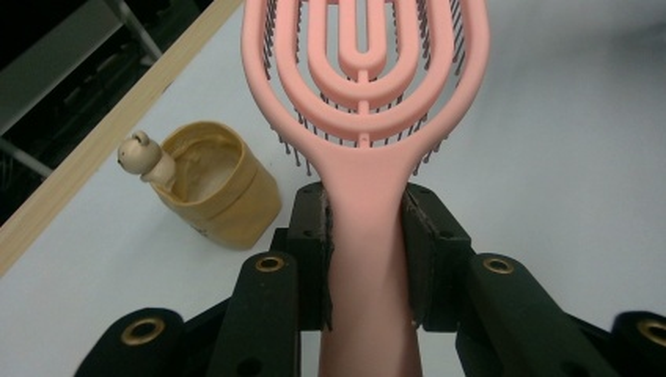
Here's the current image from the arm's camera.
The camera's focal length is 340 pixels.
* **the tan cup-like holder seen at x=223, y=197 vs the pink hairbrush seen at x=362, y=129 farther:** The tan cup-like holder.
